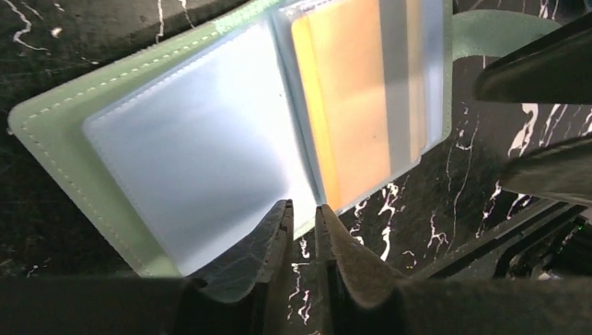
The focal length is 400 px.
Q1. Could you tell me how far apart point (415, 235) and point (250, 118) really are, in centimeters? Answer in a sentence.
A1. The Euclidean distance from point (415, 235) to point (250, 118) measures 15.4 centimetres.

Q2. What's the depth of point (258, 100) in this frame, in centimeters? Answer in a sentence.
A2. From the lens, point (258, 100) is about 13.4 centimetres away.

Q3. What depth would a depth sensor at the camera report for point (145, 172), in centimeters? Answer in a sentence.
A3. In camera coordinates, point (145, 172) has a depth of 12.5 centimetres.

Q4. From the camera's point of view, is point (415, 235) or point (114, 257) farther away? Answer in a sentence.
A4. Of point (114, 257) and point (415, 235), the camera is farther from point (415, 235).

Q5. So which is further, point (250, 118) or point (563, 5)? Answer in a sentence.
A5. Of point (250, 118) and point (563, 5), the one farther from the camera is point (563, 5).

Q6. what is distance between point (145, 172) and point (317, 175)
Report lengths in centimeters. Answer in a sentence.
A6. A straight line from point (145, 172) to point (317, 175) would be 6.7 centimetres long.

Q7. what is distance between point (563, 5) and point (114, 257)
Report lengths in centimeters. Answer in a sentence.
A7. The vector from point (563, 5) to point (114, 257) has a length of 25.9 centimetres.

Q8. depth from camera for point (317, 175)
Report lengths in centimeters. Answer in a sentence.
A8. Point (317, 175) appears at a camera distance of 16.3 centimetres.

